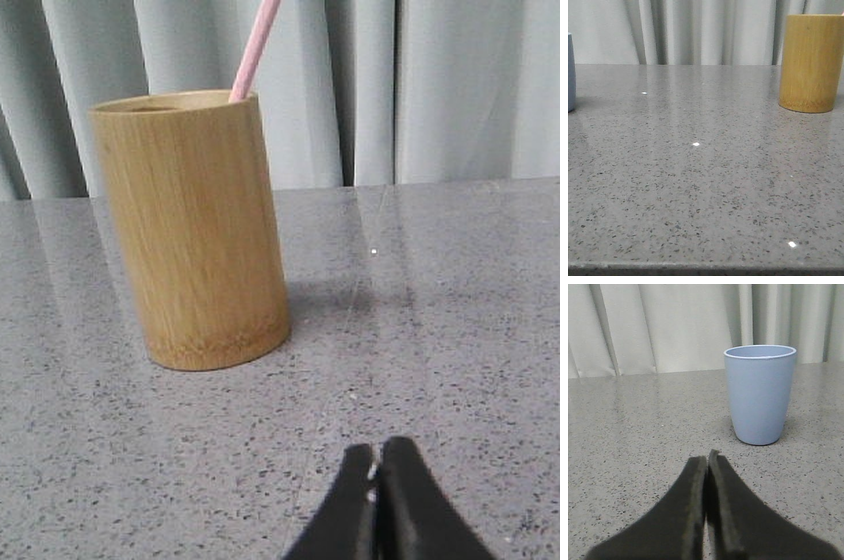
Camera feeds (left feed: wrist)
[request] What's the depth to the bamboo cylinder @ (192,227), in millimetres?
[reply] approx. 305 millimetres
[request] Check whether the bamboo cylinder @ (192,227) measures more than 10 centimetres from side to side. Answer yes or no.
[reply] no
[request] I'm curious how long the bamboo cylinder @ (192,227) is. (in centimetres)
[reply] approx. 15.1 centimetres
